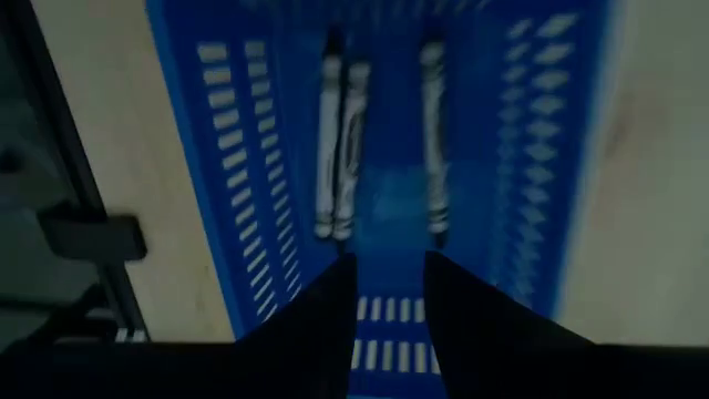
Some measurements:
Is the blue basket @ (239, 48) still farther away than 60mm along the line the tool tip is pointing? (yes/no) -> No.
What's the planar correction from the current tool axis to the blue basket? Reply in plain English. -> Go 51mm to the left and 62mm up.
